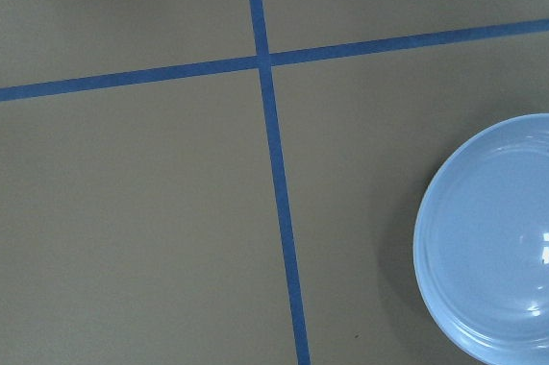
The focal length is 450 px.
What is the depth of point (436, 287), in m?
0.348
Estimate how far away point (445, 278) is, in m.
0.353
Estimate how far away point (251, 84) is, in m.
0.348
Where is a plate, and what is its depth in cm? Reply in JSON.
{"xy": [504, 251], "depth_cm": 36.1}
